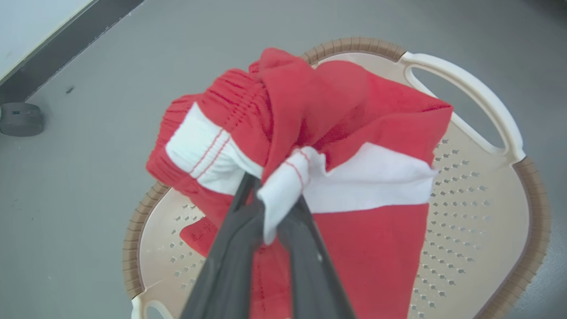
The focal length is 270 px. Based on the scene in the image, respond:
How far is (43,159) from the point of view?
40.5 cm

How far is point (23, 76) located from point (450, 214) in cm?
63.8

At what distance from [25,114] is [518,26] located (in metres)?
0.789

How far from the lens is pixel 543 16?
0.391 metres

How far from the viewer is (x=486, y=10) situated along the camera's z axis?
1.317ft

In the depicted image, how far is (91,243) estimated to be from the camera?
1.231 ft

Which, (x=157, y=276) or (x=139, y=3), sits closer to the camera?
(x=157, y=276)

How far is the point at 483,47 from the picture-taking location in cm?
39.4

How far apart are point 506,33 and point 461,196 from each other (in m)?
0.318

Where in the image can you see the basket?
(531, 216)

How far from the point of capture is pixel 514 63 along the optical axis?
0.388 metres

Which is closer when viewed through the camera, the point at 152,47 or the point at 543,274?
the point at 543,274

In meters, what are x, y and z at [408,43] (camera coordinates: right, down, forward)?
(0.185, -0.172, 0.402)

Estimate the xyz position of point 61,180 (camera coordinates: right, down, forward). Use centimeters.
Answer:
(-35.8, 3.4, 39.7)

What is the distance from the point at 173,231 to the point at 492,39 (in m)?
0.507

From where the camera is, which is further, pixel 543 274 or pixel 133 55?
pixel 133 55

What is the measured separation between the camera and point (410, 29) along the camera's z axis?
1.332 ft

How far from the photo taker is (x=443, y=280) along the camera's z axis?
0.747 feet
